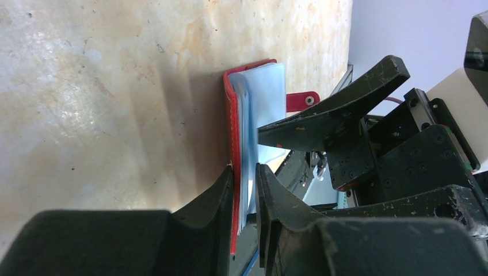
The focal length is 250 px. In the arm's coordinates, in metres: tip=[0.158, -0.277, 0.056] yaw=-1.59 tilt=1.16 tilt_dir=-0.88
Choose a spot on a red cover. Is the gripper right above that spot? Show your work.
Red cover: pixel (297, 99)
Where the gripper would land: (191, 158)
Error right in the image ≈ 0.135 m
Error up in the image ≈ 0.033 m
Image right, in the arm's axes = (cos(yaw), sin(yaw)) = (cos(-1.59), sin(-1.59)) = (-0.019, -1.000)
Image up, in the arm's axes = (-sin(yaw), cos(yaw)) = (1.000, -0.019)
Move = error right · image right + error up · image up = 0.135 · (-0.019, -1.000) + 0.033 · (1.000, -0.019) = (0.030, -0.136) m
Target = tip + move = (0.158, -0.277) + (0.030, -0.136) = (0.188, -0.413) m
Distance to move = √(0.030² + (-0.136)²) = 0.139 m
Lined up (within 0.02 m)? 0.139 ≥ 0.02, so no
